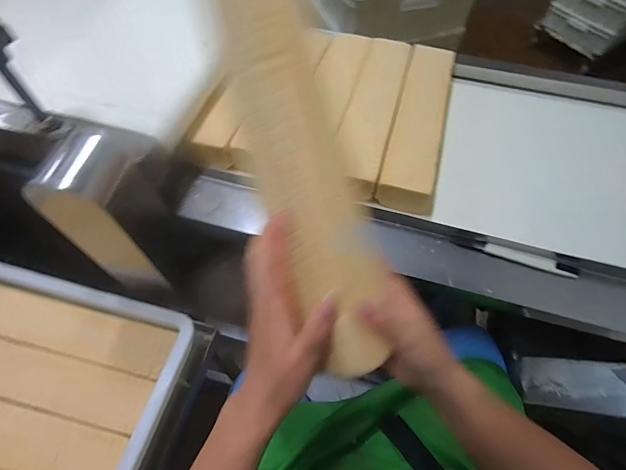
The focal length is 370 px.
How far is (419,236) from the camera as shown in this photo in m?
0.533

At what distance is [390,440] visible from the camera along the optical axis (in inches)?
22.18

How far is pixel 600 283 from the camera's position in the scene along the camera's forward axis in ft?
1.621

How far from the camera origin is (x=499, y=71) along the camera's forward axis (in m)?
0.738

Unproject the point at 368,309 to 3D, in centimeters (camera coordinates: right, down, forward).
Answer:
(4.2, 5.6, 27.6)

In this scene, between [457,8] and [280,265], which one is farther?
[457,8]

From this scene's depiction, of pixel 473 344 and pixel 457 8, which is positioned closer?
pixel 473 344

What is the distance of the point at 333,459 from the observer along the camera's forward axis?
0.532 m

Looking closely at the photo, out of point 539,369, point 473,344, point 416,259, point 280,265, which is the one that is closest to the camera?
point 280,265

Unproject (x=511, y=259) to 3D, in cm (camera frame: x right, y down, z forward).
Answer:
(27.7, 3.4, 50.6)

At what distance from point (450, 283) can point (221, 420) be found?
0.338 meters

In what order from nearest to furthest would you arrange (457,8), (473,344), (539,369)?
(539,369) → (473,344) → (457,8)

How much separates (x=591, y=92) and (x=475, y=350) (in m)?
0.531

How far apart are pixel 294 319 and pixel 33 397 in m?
0.516

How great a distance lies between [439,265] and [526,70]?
0.500 m

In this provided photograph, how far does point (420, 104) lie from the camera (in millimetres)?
606

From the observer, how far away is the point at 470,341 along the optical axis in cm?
65.9

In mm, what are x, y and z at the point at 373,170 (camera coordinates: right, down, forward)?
(89, -95, 536)

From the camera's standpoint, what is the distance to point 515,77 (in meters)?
0.732

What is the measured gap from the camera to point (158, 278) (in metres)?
0.546

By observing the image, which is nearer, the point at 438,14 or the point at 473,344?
the point at 473,344

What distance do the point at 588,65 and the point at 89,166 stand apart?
2703 mm

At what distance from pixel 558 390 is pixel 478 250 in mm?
272
